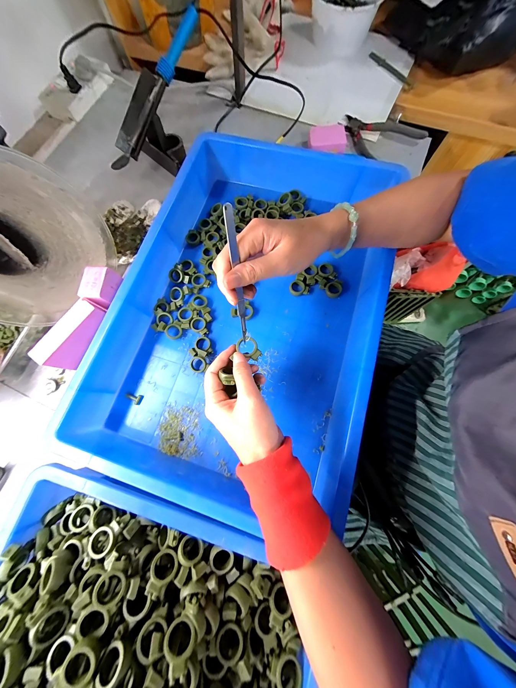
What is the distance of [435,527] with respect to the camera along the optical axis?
25.0cm

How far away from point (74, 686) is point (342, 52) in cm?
114.3

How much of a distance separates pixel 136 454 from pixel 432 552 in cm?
37.4

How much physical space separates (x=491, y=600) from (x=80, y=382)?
1.566ft

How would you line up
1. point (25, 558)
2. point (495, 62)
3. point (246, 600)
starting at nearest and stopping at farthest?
1. point (246, 600)
2. point (25, 558)
3. point (495, 62)

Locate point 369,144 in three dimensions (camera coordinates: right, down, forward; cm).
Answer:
(24.8, -44.5, 48.5)

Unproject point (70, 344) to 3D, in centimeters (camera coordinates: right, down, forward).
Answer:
(-28.1, 0.0, 32.6)

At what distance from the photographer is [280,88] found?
453mm

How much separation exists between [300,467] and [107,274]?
0.393m

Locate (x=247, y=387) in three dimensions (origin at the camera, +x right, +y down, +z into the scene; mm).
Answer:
(-11, 45, 227)

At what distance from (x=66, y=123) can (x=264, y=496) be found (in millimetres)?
910

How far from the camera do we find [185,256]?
418 millimetres

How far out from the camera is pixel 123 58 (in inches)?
24.76

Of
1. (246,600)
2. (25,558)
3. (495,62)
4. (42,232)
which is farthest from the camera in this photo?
(495,62)

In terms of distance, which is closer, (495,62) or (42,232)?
(42,232)

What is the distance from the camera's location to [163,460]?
1.001 ft

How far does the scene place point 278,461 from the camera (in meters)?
0.202

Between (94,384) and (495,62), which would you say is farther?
(495,62)

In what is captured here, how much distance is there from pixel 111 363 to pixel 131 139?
16.68 inches

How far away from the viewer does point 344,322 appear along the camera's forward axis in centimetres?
36.7

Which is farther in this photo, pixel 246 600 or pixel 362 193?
pixel 362 193

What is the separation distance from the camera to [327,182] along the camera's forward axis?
0.403 metres

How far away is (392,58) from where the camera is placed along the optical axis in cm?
52.1
